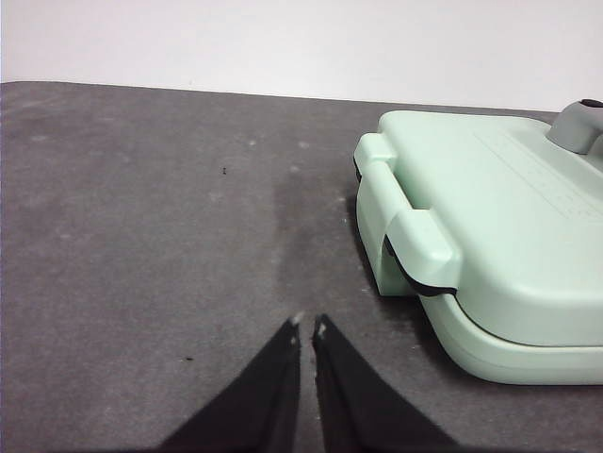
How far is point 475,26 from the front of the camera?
67.1cm

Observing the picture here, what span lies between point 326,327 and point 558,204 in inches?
8.52

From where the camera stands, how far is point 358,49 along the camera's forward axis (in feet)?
2.206

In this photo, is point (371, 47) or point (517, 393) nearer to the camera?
point (517, 393)

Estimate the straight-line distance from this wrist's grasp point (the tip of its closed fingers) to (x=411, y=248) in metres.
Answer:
0.132

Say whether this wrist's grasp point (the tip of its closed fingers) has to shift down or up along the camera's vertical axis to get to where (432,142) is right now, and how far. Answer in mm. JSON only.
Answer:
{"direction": "up", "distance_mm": 95}

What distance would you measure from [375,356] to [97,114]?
482 millimetres

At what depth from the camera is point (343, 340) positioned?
0.103 meters

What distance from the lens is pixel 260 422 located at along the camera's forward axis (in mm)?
72

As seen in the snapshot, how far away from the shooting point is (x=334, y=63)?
26.76 inches

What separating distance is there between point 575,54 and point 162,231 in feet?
2.391

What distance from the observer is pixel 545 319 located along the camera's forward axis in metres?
0.204

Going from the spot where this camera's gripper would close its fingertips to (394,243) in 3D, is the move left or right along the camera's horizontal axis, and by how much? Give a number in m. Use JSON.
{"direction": "right", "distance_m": 0.051}

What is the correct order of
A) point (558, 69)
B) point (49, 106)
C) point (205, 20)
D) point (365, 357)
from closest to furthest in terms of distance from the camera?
point (365, 357) < point (49, 106) < point (205, 20) < point (558, 69)

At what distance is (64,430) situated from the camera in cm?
20.7

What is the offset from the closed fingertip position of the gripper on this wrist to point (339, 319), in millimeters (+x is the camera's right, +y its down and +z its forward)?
(20, 32, 163)

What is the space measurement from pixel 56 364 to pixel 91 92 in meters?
0.505

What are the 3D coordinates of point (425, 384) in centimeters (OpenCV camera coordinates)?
(6.7, 9.1, 24.8)

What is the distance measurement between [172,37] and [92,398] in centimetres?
55.9

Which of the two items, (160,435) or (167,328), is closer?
(160,435)

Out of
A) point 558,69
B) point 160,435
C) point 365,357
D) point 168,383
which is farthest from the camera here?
point 558,69

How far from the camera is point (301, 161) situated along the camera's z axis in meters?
0.490

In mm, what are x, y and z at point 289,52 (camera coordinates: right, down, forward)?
(-29, -269, 663)

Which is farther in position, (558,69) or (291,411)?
(558,69)

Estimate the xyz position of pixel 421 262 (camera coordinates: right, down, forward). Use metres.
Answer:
(0.062, 0.020, 0.233)

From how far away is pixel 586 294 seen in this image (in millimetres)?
201

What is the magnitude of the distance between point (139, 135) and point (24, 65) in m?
0.282
